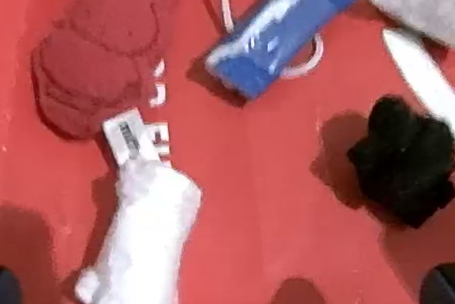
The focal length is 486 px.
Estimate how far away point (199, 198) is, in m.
0.153
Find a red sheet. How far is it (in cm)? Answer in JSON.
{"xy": [282, 214], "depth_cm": 16.5}
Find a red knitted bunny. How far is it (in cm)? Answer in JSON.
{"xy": [104, 55], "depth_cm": 15.9}
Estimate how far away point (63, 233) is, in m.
0.155
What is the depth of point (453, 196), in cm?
15.5
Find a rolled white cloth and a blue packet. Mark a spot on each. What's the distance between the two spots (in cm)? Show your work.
Rolled white cloth: pixel (143, 246), depth ≈ 13.5 cm
Blue packet: pixel (282, 27), depth ≈ 18.3 cm
Difference in the image plane ≈ 8.6 cm
Depth difference = 18.3 - 13.5 = 4.8 cm
Distance = √(difference in the image plane² + depth difference²) = √(8.6² + 4.8²) = 9.8 cm
